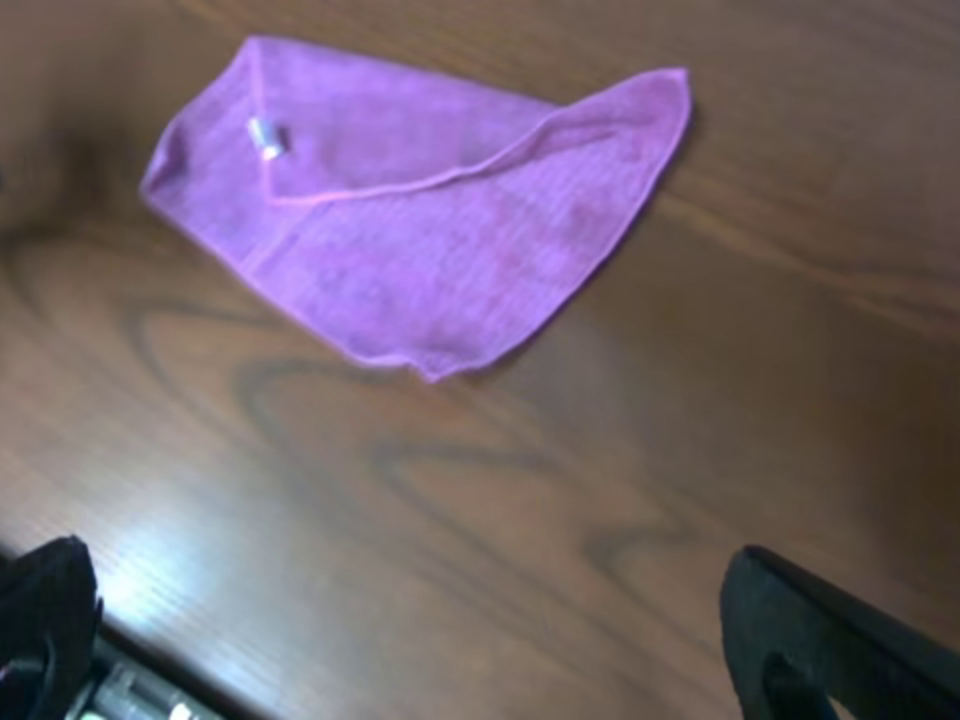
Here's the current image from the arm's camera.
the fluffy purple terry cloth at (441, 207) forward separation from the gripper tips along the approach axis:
14.5 in
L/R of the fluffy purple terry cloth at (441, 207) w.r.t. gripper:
Right
